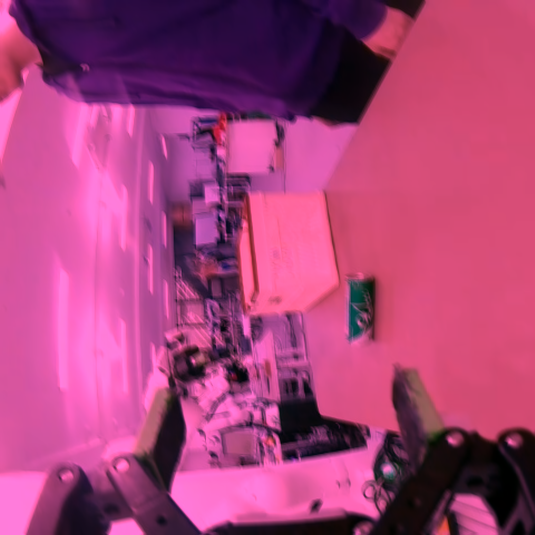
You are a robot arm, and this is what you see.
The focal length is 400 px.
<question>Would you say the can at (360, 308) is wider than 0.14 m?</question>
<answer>No</answer>
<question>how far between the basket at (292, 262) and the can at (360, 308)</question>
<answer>0.243 m</answer>
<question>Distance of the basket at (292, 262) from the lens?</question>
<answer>0.953 m</answer>
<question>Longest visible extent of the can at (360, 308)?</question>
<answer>0.141 m</answer>
